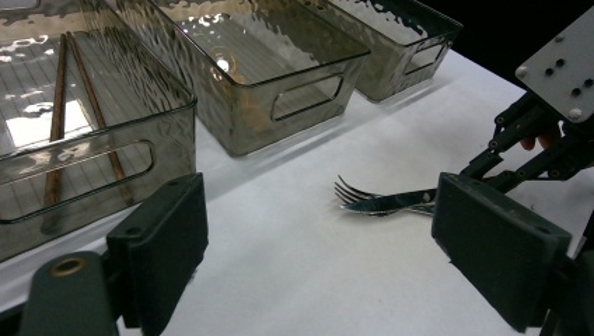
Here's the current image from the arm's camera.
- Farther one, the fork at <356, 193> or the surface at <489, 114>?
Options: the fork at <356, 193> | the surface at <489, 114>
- the surface at <489, 114>
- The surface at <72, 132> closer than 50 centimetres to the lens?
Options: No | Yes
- Yes
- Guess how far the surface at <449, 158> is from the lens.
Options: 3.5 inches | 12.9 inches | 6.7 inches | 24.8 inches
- 12.9 inches
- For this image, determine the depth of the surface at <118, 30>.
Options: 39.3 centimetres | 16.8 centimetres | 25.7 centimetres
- 25.7 centimetres
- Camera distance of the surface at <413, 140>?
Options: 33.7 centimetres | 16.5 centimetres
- 33.7 centimetres
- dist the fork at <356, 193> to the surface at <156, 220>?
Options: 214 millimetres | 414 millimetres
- 214 millimetres
